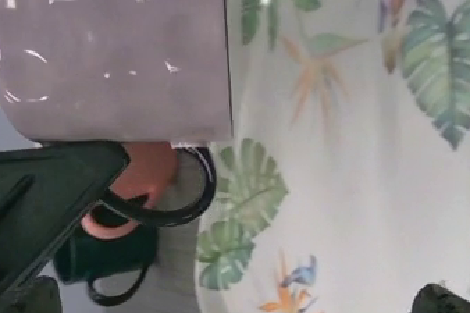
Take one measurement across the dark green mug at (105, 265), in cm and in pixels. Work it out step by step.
True size ≈ 8.8 cm
Edges: (56, 267), (149, 265)
Size in pixels = √((149 − 56)² + (267 − 265)²) = 93 px
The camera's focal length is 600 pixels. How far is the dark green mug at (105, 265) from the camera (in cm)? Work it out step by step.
Depth = focal length × true size / size in pixels = 600 × 8.8 / 93 = 56.8 cm
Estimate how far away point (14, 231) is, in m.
0.23
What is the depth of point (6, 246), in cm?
23.4
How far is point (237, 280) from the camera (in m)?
0.46
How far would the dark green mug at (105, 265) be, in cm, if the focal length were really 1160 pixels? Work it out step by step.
Depth = focal length × true size / size in pixels = 1160 × 8.8 / 93 = 109.8 cm
